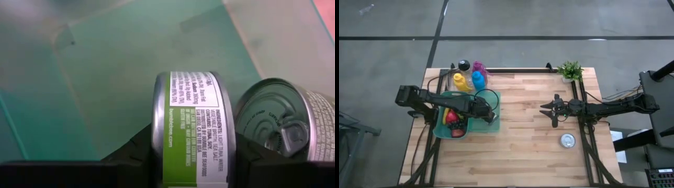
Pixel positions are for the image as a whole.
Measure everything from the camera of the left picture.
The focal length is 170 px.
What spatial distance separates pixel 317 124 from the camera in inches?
2.96

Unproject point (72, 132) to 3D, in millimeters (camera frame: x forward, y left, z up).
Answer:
(150, 86, -33)

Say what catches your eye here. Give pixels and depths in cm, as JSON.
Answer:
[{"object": "green label", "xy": [191, 131], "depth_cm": 6.6}]

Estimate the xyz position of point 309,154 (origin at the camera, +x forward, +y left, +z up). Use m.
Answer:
(0.072, -0.060, -0.025)

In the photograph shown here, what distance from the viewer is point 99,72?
155mm

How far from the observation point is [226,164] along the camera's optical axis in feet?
0.21

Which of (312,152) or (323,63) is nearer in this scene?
(312,152)

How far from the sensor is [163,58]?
158 mm

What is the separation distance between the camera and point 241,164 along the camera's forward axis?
0.06 meters

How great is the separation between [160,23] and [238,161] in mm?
137

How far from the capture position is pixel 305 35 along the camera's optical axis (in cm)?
16.9

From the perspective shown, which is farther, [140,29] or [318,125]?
[140,29]

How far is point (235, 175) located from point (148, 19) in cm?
14.6

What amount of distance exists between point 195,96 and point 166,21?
0.11 metres

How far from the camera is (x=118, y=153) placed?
63mm

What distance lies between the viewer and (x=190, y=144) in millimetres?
64

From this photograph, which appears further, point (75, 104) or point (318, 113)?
point (75, 104)

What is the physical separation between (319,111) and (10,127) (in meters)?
0.22
